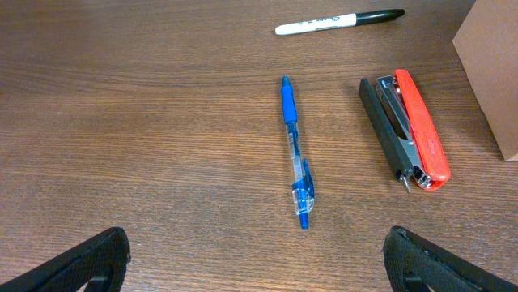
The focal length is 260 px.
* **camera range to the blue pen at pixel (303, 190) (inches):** 8
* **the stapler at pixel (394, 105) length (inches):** 4
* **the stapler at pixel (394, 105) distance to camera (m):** 0.21
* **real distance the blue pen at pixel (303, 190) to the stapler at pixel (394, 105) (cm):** 10
